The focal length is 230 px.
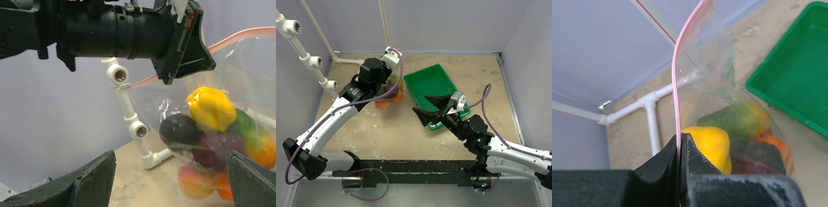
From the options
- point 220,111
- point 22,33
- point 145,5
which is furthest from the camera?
point 145,5

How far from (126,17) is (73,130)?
0.562m

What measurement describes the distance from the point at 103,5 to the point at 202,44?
130 millimetres

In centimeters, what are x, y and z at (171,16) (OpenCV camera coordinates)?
(3.7, -9.4, 25.3)

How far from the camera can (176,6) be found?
243 millimetres

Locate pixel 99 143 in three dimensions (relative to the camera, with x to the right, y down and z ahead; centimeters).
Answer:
(-12.4, 13.3, 79.6)

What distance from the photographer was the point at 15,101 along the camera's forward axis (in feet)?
2.176

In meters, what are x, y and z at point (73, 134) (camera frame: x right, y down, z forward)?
(-0.196, 0.098, 0.752)

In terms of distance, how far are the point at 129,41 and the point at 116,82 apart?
252mm

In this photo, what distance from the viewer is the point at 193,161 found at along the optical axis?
14.50 inches

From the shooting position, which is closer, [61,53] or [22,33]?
[22,33]

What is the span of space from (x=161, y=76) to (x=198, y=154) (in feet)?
0.492

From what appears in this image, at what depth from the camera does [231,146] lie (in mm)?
355

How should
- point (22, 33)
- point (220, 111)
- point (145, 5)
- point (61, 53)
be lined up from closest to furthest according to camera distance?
point (22, 33) < point (61, 53) < point (220, 111) < point (145, 5)

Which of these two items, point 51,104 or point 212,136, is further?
point 51,104

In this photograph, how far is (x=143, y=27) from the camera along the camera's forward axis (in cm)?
25.5

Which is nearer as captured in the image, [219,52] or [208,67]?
[208,67]

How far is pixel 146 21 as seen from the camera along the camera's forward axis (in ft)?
0.841

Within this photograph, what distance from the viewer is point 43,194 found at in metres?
0.080

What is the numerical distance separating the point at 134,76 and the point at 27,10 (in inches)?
22.27

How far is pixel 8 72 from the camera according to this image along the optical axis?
2.095 feet

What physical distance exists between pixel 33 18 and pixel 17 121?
1.696 feet

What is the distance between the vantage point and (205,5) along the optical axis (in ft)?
2.769
